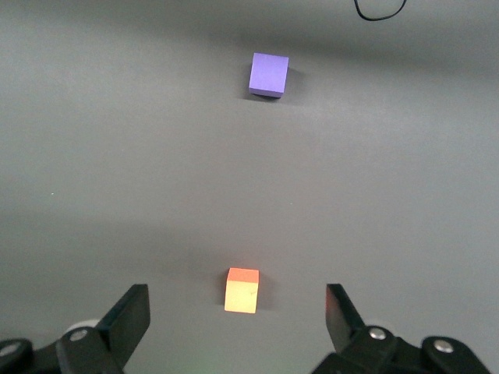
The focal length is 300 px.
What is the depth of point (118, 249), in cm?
63.5
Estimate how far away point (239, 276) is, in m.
0.595
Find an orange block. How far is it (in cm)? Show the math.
Pixel: (242, 291)
Opposite edges: (239, 312), (243, 268)
Span in the image = sqrt((243 - 239)^2 + (312 - 268)^2) = 44 px
True span ≈ 8.4 cm
Depth = focal length * true span / span in the image = 300 * 8.4 / 44 = 57.3 cm
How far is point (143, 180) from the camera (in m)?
0.613
